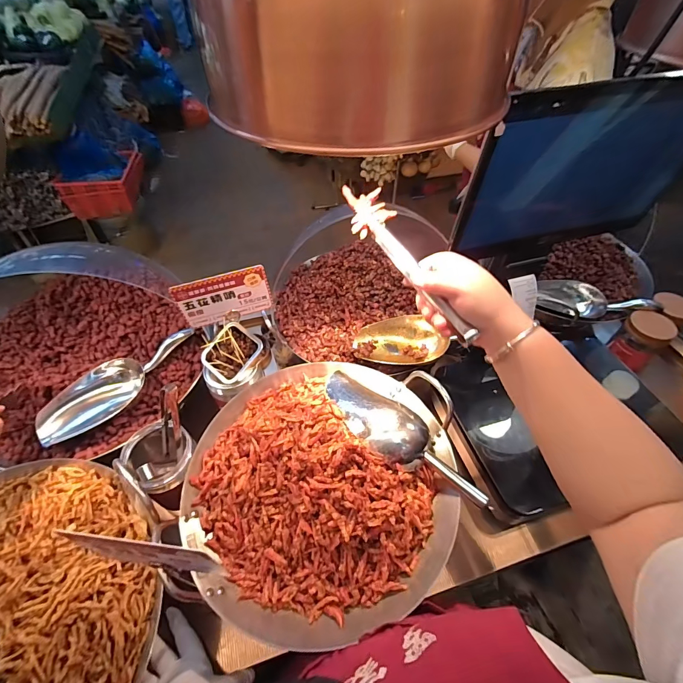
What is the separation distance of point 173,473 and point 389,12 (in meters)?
0.54

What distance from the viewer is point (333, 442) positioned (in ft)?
1.52

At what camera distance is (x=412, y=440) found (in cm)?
49.6

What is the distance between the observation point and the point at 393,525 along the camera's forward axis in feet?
1.43

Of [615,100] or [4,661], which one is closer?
[4,661]

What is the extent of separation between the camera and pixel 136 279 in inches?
24.87

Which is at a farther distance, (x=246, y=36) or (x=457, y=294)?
(x=457, y=294)

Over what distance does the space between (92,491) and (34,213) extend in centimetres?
219.4

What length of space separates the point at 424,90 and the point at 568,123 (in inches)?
30.21

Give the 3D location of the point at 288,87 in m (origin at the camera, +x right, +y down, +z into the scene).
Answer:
(-0.041, -0.196, 0.269)

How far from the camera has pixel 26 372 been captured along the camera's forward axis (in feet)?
1.92

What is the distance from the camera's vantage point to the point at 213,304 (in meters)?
0.57

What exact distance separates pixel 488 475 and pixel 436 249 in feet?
1.28

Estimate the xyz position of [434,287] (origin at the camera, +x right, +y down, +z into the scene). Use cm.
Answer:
(10.0, -5.8, 37.5)

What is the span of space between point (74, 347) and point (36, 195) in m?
1.86

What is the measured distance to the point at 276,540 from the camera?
439mm

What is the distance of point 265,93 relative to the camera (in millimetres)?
272

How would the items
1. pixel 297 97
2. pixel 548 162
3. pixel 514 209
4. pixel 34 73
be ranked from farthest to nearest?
pixel 34 73 → pixel 514 209 → pixel 548 162 → pixel 297 97

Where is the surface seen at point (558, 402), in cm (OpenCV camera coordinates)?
(20.9, 5.9, 33.5)

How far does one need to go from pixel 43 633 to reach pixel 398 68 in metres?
0.61

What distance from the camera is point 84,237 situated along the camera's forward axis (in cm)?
213.7

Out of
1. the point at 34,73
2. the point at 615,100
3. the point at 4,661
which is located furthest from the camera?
the point at 34,73

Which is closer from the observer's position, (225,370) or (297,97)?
(297,97)
